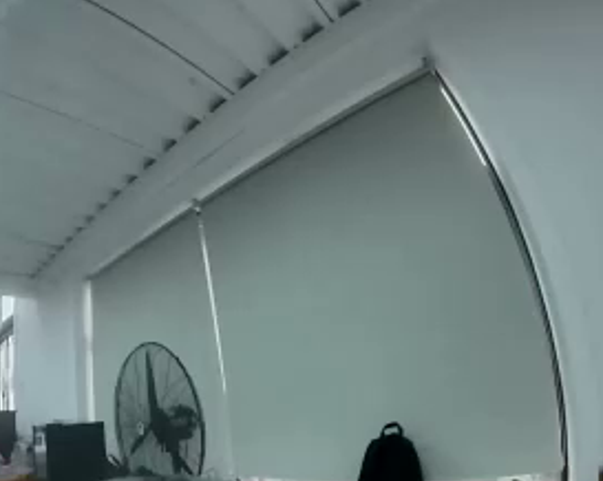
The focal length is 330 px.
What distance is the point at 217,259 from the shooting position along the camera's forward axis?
2313 mm

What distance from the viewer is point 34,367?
3033 mm

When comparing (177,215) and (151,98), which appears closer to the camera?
(151,98)

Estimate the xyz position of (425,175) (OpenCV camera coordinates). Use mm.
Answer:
(629, -332, 1802)

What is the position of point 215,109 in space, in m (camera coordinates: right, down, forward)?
(-0.535, -0.917, 2.238)

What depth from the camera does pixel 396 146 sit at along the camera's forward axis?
1.913 metres

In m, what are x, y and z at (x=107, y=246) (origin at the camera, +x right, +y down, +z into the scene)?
(-1.824, -0.007, 2.825)

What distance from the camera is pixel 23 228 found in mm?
2476

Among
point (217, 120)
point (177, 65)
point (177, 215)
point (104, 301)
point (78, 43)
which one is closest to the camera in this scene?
point (78, 43)

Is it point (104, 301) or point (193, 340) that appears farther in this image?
point (104, 301)

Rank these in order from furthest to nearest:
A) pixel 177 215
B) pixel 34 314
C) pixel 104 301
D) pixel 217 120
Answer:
1. pixel 34 314
2. pixel 104 301
3. pixel 177 215
4. pixel 217 120

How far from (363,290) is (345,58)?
4.154 feet

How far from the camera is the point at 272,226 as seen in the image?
2160 millimetres

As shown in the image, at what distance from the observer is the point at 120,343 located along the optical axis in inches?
102.54

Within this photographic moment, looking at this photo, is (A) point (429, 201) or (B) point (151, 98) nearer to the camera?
(A) point (429, 201)

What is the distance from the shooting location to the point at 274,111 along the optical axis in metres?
2.104

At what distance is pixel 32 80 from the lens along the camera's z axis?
1.440m

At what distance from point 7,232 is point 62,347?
4.671 ft

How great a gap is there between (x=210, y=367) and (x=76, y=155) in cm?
185.8

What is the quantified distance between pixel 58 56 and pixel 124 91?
461 millimetres

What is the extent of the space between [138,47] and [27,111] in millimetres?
814

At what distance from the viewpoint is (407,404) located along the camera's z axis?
4.944ft

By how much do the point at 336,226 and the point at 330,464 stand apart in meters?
1.273
